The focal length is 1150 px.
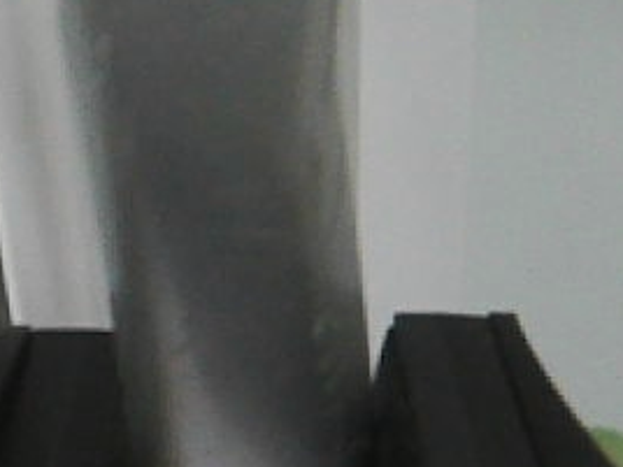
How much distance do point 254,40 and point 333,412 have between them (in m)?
0.037

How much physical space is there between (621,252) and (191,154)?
60.04 inches

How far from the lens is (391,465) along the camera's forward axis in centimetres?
10.2

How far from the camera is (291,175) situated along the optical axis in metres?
0.089

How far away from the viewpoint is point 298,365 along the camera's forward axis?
98mm

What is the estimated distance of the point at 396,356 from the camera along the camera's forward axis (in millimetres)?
102

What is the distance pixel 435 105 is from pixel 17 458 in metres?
0.183

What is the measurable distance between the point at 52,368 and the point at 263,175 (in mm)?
27

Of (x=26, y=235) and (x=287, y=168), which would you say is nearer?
(x=287, y=168)

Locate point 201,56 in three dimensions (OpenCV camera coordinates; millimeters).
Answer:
(-8, -13, 81)

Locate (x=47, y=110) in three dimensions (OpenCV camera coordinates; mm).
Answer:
(-53, -25, 229)

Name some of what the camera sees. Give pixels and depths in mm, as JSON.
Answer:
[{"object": "grey handle", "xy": [235, 108], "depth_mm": 84}]

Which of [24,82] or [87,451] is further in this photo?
[24,82]

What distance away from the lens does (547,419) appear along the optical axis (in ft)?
0.315

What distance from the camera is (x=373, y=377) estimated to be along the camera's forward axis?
4.33 inches

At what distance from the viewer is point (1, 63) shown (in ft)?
0.728

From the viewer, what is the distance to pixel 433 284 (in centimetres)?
28.6
